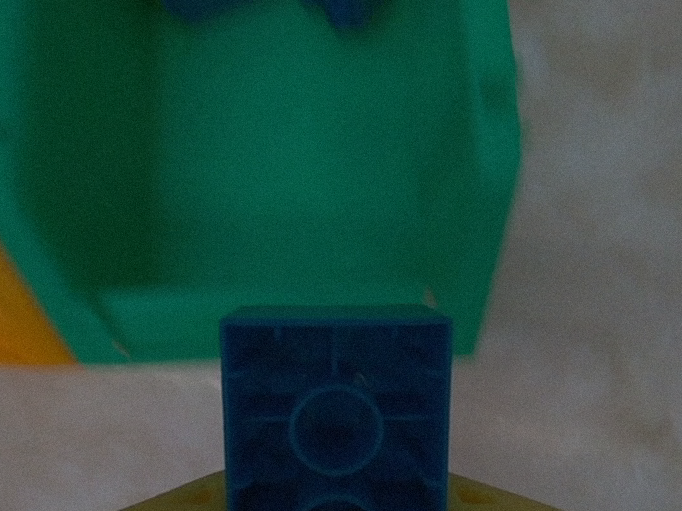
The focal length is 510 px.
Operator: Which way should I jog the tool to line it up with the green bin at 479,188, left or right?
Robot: right
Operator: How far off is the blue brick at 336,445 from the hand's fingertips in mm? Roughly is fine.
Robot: 25 mm
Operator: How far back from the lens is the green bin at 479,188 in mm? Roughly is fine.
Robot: 107 mm
